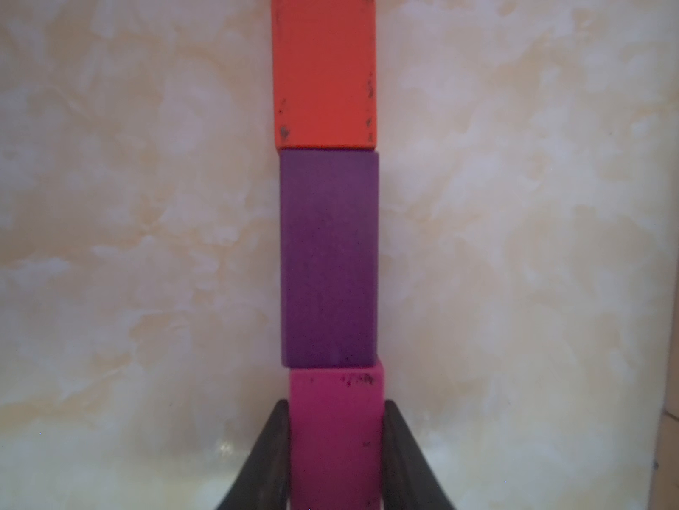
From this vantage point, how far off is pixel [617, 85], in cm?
10.3 cm
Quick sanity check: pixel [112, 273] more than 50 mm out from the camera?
yes
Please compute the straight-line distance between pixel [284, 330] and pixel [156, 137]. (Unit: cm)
7.1 cm
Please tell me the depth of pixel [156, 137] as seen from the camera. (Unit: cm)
9.1 cm
